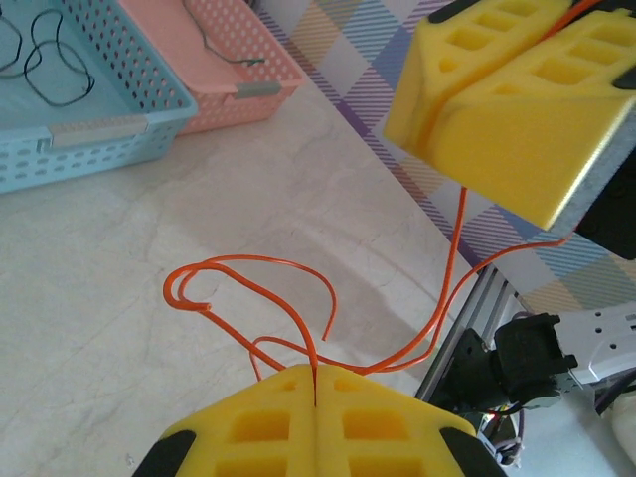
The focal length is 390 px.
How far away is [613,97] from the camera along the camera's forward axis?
74 millimetres

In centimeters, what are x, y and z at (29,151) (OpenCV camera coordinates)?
(-21.4, -6.7, 29.2)

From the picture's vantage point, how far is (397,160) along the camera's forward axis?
0.779 metres

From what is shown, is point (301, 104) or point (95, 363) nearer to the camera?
point (95, 363)

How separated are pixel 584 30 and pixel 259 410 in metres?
0.113

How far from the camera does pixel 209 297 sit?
37.8 cm

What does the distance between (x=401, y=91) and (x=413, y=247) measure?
545 mm

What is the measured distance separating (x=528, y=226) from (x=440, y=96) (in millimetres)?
706

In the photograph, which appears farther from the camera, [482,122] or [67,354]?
[67,354]

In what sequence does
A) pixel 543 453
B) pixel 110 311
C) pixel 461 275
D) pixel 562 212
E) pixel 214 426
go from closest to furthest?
pixel 214 426
pixel 562 212
pixel 110 311
pixel 543 453
pixel 461 275

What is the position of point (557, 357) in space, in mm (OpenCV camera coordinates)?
(250, 120, 393)

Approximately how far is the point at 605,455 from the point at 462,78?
30.97 inches

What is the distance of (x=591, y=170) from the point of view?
0.083 meters

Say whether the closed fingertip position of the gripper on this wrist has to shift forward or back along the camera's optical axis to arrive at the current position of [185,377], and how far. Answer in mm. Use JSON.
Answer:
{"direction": "forward", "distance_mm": 233}

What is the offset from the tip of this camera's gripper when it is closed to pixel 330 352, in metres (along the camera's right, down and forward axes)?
(0.019, 0.087, 0.332)

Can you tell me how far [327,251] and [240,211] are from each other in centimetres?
12.3

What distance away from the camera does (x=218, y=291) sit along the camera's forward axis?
0.387m

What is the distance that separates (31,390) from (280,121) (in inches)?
18.34

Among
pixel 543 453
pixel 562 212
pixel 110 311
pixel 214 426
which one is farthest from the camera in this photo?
pixel 543 453

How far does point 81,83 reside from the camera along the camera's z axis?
421mm

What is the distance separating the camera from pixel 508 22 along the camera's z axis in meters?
0.100

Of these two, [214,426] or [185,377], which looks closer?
[214,426]

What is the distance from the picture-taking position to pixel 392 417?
71mm

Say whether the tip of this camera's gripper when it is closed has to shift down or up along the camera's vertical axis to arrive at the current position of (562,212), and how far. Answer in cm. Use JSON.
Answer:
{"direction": "up", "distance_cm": 4.2}

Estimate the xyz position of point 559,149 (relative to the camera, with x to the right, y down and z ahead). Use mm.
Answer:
(51, -19, 80)

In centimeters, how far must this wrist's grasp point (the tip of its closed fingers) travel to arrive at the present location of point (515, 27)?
10.3

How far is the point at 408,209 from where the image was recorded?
0.683 m
